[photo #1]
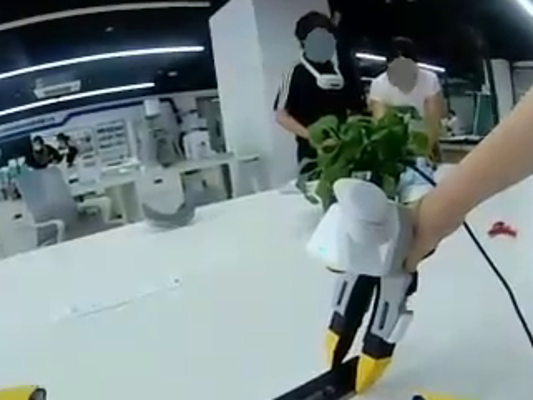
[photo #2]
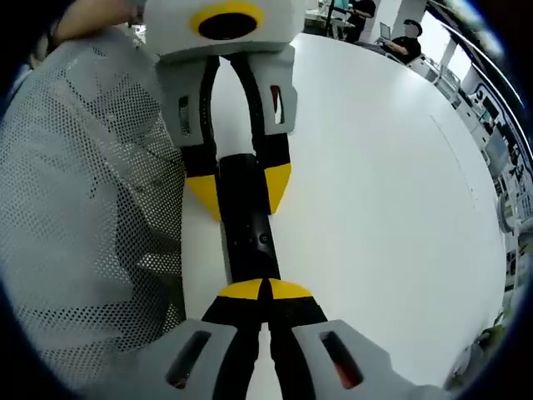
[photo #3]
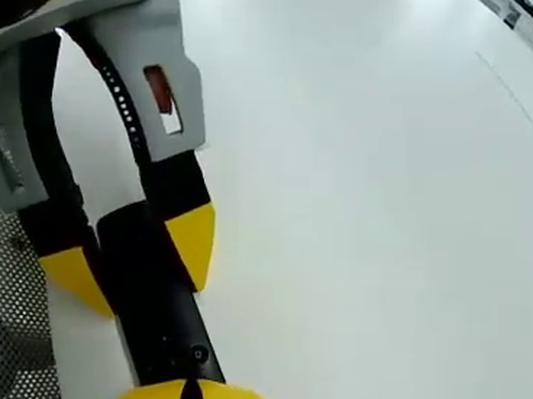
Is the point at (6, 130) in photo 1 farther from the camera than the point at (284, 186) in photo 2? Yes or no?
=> Yes
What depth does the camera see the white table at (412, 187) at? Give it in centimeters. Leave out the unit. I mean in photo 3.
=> 19
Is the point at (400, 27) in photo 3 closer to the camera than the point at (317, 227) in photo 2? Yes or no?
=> No
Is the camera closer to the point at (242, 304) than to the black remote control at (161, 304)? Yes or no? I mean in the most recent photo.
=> No
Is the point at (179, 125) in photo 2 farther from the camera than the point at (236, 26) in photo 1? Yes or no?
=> No
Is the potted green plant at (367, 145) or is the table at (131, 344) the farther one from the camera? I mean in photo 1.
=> potted green plant
